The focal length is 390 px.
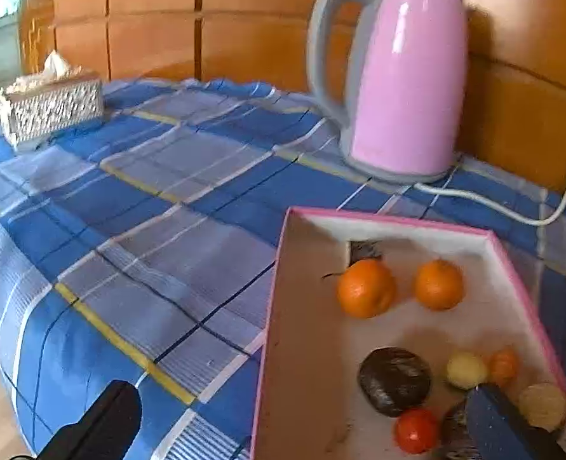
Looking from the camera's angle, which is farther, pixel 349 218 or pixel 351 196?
pixel 351 196

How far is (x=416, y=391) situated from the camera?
19.3 centimetres

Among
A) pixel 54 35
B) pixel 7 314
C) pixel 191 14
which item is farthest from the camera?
pixel 54 35

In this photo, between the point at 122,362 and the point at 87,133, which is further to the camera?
the point at 87,133

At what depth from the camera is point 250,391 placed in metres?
0.214

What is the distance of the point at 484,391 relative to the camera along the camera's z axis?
0.093 meters

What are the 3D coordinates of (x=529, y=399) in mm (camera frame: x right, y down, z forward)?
(141, 94, 175)

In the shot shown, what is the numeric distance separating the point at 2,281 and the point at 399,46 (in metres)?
0.457

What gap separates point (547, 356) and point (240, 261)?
244 millimetres

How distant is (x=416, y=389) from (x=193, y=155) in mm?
398

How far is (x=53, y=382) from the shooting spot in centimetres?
23.5

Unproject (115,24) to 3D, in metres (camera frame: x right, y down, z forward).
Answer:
(-0.458, -0.570, 0.893)

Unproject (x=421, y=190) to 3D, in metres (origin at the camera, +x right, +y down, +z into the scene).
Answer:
(0.161, -0.048, 0.435)

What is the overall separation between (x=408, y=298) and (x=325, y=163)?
240mm

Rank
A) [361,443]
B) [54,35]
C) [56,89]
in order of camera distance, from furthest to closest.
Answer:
[54,35] → [56,89] → [361,443]

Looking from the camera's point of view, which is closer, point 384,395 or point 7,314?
point 384,395

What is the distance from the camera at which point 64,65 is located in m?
0.534

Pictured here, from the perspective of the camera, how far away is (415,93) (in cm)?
39.0

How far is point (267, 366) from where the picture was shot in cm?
20.5

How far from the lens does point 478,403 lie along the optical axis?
0.304 ft

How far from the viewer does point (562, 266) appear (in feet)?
1.111

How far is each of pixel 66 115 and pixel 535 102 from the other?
28.12 inches

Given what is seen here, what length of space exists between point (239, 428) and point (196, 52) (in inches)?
31.62
